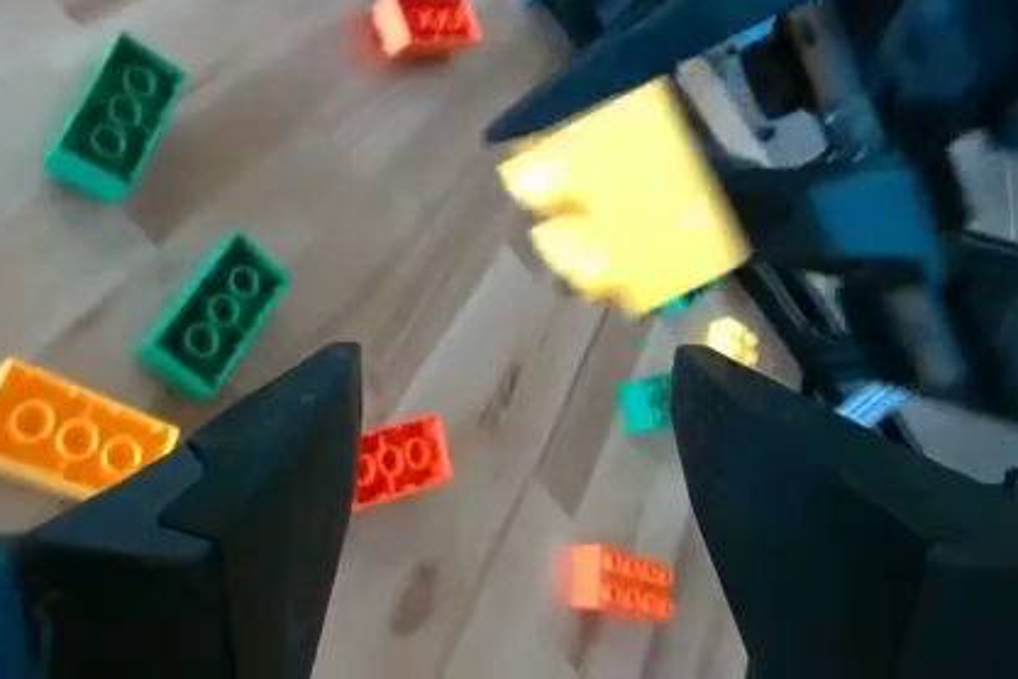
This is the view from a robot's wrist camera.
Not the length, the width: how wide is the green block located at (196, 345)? Roughly 3 centimetres
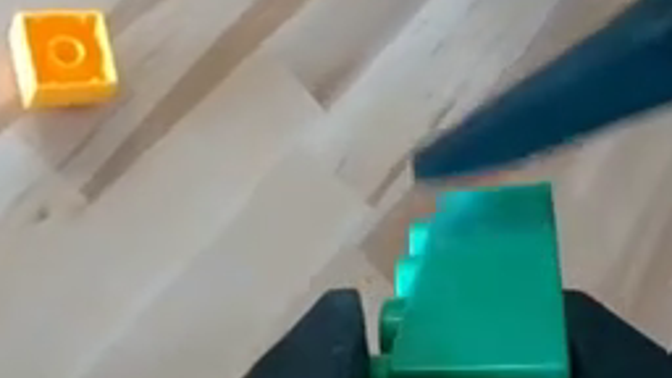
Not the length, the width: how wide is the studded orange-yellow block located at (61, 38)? Roughly 4 centimetres
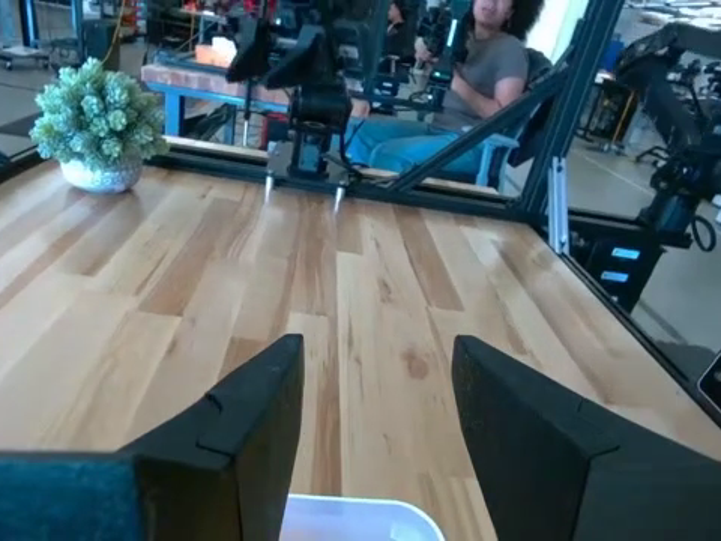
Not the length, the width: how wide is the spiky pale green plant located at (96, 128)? Roughly 15 centimetres
